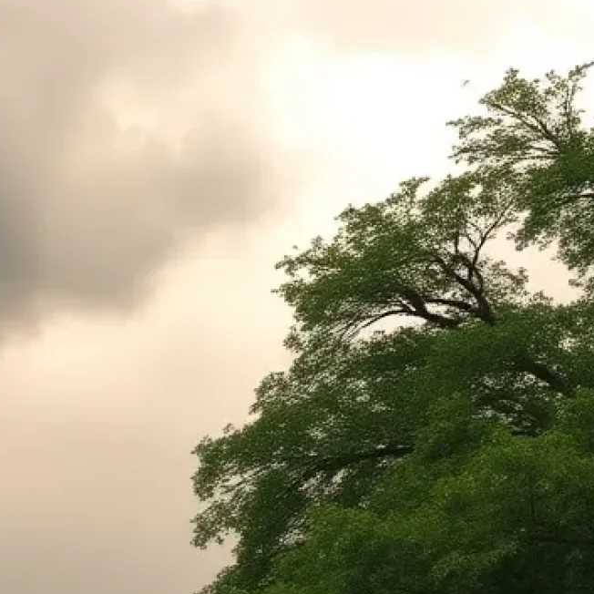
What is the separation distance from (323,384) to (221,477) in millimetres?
2559

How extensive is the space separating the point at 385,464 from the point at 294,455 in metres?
1.62

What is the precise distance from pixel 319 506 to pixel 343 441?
13.5 ft

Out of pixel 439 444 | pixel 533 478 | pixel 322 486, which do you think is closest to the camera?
pixel 533 478

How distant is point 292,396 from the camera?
27.0m

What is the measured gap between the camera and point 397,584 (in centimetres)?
1755

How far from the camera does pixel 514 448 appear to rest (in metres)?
16.8

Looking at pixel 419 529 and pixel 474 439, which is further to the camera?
pixel 474 439

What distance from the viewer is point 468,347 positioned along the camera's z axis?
2299cm

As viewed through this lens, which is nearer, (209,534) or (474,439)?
(474,439)

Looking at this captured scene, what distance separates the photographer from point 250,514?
26.3 meters

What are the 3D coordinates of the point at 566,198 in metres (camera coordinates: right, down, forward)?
(4.27, -1.55, 24.32)

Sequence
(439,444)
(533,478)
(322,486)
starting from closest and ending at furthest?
(533,478) → (439,444) → (322,486)

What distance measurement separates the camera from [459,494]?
57.9 feet

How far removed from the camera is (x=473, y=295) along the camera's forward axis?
2707 cm

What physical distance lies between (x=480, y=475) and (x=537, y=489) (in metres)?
0.77

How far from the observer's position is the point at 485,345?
23091mm

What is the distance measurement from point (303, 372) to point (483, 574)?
33.4 ft

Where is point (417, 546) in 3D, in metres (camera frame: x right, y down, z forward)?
(1.41, 2.91, 17.43)

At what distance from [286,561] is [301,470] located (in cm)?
535

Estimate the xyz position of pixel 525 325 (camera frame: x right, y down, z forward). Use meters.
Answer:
(3.49, 0.45, 23.20)

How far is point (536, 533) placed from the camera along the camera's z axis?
1736cm
